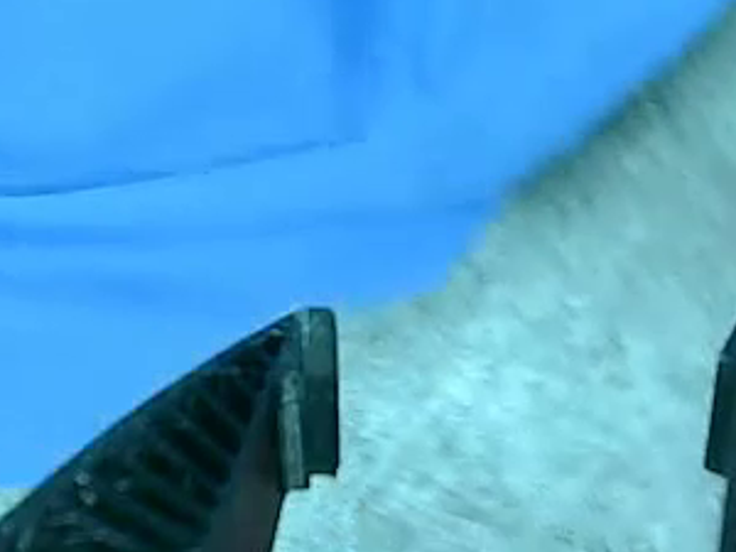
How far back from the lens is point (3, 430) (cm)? 20 centimeters
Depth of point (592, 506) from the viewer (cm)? 24 centimeters
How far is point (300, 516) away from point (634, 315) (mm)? 83 millimeters
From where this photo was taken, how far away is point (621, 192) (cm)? 22 centimeters
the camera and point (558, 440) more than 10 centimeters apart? yes
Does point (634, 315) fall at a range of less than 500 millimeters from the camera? yes
